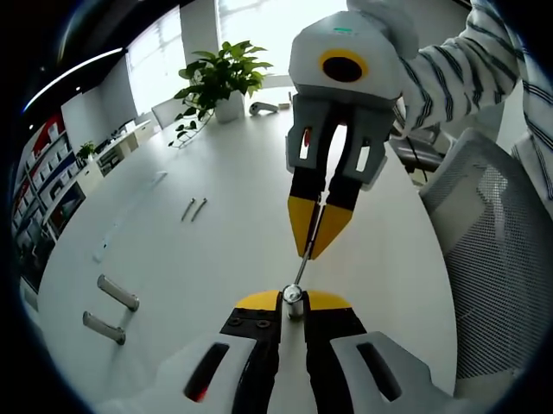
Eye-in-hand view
depth check: point column 246, row 187 beyond point column 239, row 100?
Answer:
no
Less than 7.6 inches between the lens and point column 345, row 211?
Answer:
yes
What's the depth to point column 416, row 109? I need it in inches.
Answer:
5.1
For my depth test, please say which of point column 263, row 280 and point column 207, row 202 is the farther object.
Answer:
point column 207, row 202
Does the gap between the lens and point column 248, row 271 exceed 20 inches?
Answer:
no
